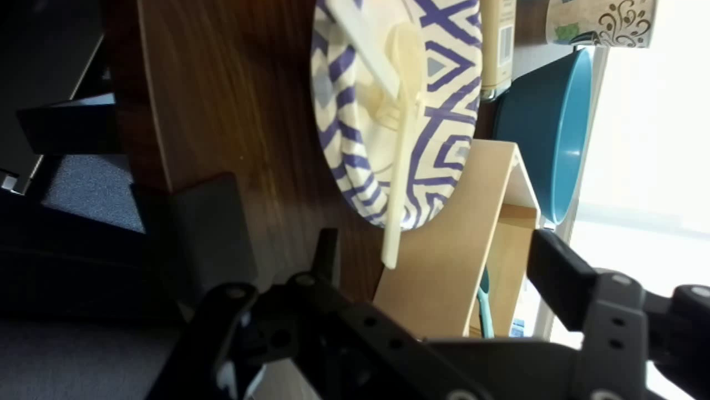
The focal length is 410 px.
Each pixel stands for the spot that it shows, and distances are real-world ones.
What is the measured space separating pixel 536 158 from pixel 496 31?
0.507ft

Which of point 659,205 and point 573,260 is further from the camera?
point 659,205

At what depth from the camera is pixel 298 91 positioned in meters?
0.18

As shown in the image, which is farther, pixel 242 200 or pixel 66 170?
pixel 66 170

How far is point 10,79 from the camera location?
63.8cm

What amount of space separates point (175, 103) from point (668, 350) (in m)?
0.17

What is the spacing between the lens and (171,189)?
138 mm

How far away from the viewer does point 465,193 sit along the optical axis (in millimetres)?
256

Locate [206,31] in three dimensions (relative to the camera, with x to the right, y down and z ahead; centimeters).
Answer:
(-5.2, -5.8, 13.9)

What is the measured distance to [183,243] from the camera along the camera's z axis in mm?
145

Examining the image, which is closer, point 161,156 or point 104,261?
point 161,156

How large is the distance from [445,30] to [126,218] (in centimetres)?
49.6

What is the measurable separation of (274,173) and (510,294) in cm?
25.4

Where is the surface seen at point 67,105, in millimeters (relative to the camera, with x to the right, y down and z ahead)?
(-299, -100, 420)

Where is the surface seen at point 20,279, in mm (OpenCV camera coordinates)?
(-793, 182, 957)

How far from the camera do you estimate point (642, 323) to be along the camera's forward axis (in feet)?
0.30

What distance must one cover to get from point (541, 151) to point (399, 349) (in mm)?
319

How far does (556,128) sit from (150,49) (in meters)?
0.32

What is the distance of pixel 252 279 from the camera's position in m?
0.17

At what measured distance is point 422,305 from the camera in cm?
24.6

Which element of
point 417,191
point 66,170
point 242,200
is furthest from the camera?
point 66,170

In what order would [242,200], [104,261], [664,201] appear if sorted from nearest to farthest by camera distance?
[242,200], [664,201], [104,261]

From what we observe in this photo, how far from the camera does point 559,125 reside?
34.3 centimetres
